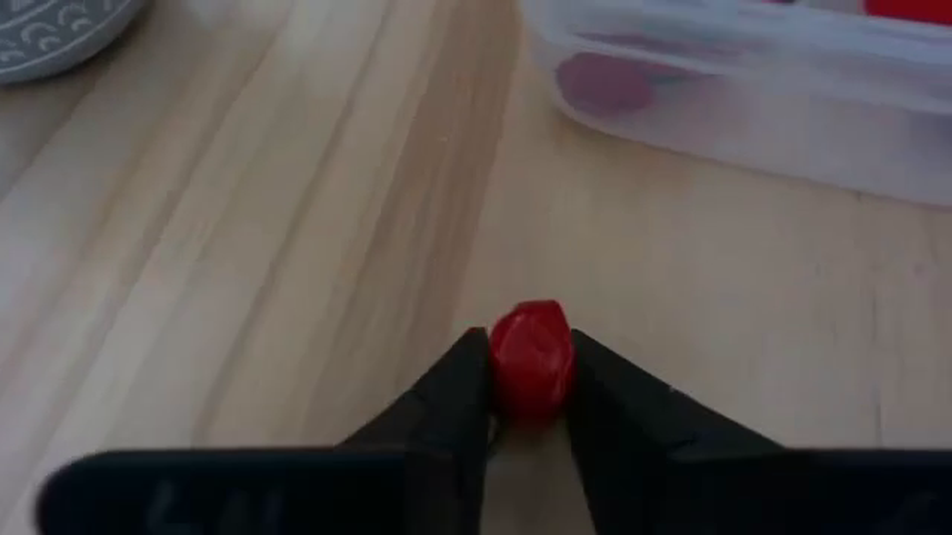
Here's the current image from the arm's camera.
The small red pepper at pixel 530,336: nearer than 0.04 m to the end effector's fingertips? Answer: Yes
